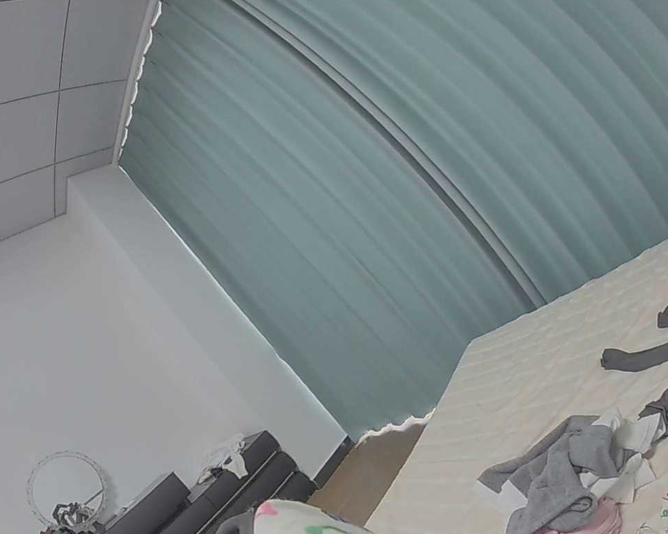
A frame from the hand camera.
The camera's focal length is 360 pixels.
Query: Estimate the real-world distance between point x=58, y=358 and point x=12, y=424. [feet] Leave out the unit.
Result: 1.8
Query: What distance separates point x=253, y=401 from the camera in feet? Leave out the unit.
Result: 7.1
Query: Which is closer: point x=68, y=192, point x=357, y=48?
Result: point x=357, y=48
